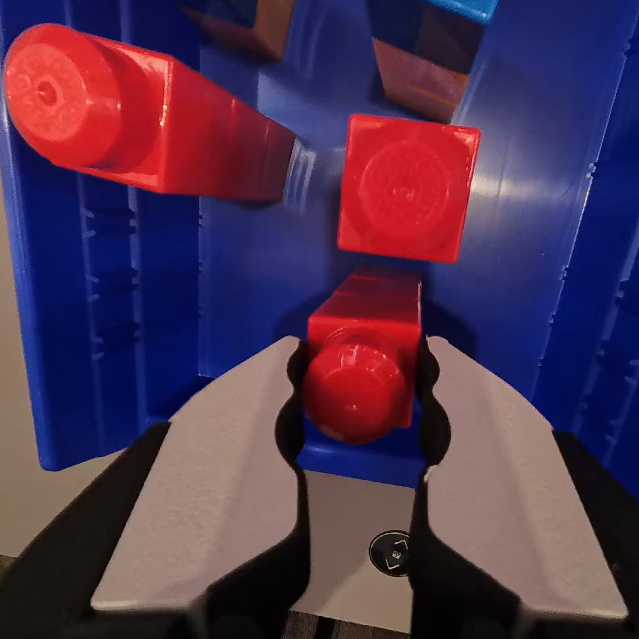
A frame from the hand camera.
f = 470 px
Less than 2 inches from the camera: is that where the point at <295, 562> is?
no
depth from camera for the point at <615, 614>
about 2.1 inches
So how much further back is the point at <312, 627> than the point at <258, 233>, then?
about 38.2 inches
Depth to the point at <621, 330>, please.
about 6.6 inches
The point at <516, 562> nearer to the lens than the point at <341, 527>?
yes
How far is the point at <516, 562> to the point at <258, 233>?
about 8.2 inches
